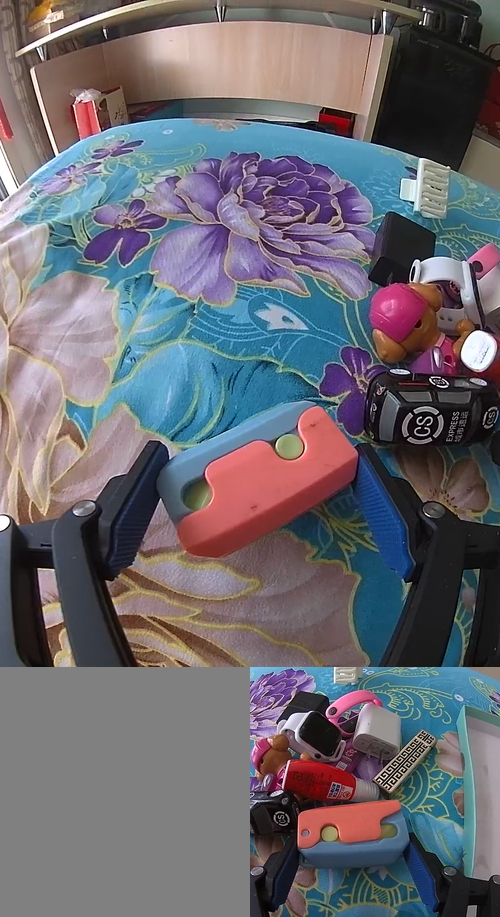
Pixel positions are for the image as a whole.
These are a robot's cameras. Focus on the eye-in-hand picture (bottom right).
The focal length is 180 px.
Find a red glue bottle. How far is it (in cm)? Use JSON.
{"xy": [323, 782], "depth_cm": 12.5}
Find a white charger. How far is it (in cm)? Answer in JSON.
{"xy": [379, 731], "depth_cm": 14.9}
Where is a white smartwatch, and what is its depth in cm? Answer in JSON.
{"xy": [317, 735], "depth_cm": 14.0}
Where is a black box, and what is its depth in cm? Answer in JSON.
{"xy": [308, 703], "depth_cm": 17.4}
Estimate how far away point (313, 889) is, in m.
0.120
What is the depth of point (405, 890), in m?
0.114
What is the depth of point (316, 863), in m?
0.104
